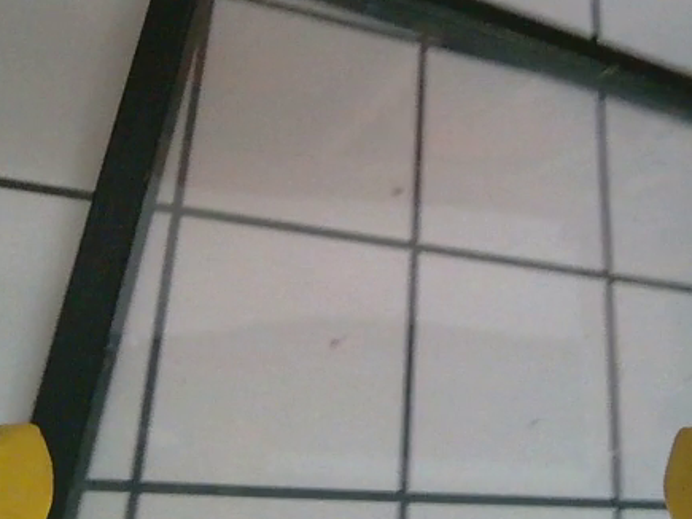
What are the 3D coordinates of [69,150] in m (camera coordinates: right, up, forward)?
(-0.104, 0.041, 0.234)

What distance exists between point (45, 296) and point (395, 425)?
5.46 inches

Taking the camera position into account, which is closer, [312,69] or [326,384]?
[326,384]

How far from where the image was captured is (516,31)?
30.5 centimetres

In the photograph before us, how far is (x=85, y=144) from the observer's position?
23.7cm

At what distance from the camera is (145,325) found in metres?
0.230

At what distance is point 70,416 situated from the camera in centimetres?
21.1

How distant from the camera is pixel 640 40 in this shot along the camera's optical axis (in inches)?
13.22

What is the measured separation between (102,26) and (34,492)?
8.16 inches

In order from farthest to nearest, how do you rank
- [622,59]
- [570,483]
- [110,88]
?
[622,59] → [570,483] → [110,88]

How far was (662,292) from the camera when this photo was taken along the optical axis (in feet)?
0.997

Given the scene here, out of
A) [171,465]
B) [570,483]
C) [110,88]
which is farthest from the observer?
[570,483]

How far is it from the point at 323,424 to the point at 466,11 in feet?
0.662

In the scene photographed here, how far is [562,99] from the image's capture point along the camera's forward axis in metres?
0.310

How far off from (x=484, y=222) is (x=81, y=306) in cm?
16.9

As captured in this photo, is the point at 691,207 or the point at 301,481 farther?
the point at 691,207

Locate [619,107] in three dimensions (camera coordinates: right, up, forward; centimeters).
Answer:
(14.2, 7.9, 32.0)

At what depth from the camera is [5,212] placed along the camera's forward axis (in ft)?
0.733

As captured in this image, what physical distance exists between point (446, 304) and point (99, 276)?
0.138 metres

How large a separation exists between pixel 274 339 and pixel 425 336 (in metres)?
0.063

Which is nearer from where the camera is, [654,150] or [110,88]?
[110,88]

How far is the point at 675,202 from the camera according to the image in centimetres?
31.8

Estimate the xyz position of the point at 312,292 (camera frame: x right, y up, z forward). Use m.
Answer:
(-0.013, -0.013, 0.252)
